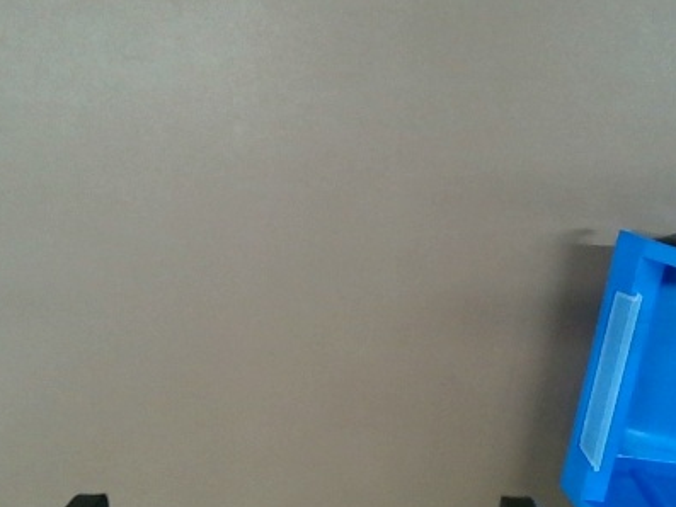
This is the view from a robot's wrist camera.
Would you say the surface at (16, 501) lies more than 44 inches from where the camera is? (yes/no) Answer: no
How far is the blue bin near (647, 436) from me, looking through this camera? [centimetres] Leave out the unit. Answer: 61.3
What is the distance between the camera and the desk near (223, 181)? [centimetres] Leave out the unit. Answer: 59.4
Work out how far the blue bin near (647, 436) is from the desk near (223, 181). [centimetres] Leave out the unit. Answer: 46.3
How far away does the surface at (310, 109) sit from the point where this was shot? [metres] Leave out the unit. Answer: 0.574
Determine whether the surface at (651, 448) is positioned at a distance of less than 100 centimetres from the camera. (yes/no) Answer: yes
